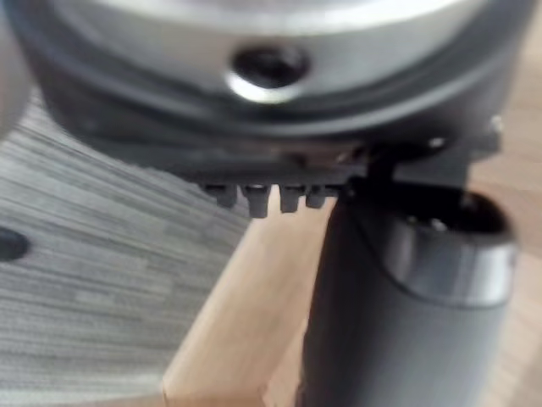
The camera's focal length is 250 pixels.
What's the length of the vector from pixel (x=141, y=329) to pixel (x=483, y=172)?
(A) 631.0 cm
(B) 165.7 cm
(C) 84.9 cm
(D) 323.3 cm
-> C
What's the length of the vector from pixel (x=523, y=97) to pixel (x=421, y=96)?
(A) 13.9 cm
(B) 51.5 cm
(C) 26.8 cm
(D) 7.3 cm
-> C
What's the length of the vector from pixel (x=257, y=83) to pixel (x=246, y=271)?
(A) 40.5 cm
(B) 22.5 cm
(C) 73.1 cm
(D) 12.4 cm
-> C
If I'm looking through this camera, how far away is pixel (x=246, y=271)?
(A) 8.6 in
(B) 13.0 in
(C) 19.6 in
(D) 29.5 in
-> D
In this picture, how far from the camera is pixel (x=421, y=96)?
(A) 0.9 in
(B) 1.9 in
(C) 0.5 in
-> B
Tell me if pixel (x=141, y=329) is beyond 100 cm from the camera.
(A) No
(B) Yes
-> A
